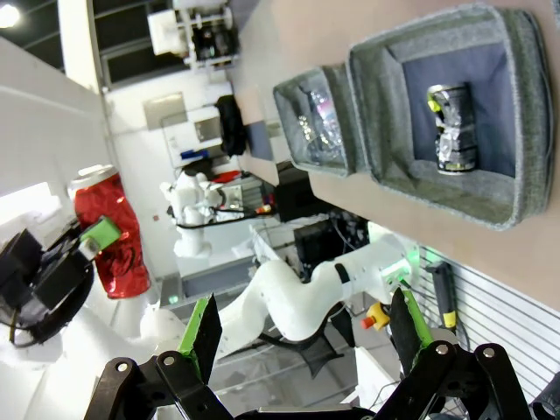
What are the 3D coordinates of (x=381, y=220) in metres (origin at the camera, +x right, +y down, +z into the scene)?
(0.215, 0.007, 0.652)

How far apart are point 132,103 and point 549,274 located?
14.966 feet

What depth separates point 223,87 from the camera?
165.40 inches

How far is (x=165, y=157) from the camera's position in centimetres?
428.0

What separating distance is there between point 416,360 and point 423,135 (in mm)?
423

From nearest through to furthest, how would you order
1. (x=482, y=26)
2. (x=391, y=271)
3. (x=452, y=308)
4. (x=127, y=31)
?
1. (x=482, y=26)
2. (x=452, y=308)
3. (x=391, y=271)
4. (x=127, y=31)

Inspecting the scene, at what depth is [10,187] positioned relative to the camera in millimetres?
1815

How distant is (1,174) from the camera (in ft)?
5.594

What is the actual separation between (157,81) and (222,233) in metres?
2.491

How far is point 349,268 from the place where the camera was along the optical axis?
0.807 m

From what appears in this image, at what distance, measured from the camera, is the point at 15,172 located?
6.212 ft

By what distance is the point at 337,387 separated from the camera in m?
2.807

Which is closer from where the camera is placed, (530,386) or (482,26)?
(482,26)

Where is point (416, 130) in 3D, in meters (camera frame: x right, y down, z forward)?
(0.213, -0.133, 0.452)

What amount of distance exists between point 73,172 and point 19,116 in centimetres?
100.8

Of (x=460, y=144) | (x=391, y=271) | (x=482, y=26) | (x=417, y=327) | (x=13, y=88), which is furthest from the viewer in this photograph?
(x=13, y=88)

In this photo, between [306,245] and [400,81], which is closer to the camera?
[400,81]

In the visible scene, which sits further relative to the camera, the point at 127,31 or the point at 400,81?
the point at 127,31

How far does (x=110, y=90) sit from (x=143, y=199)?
1.641 metres

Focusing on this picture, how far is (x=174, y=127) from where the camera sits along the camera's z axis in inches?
164.14

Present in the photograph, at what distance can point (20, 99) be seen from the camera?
2.008m

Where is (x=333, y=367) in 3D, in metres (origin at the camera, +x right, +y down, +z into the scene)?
(0.566, 1.535, 3.017)

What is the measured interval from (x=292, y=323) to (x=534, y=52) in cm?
67.5
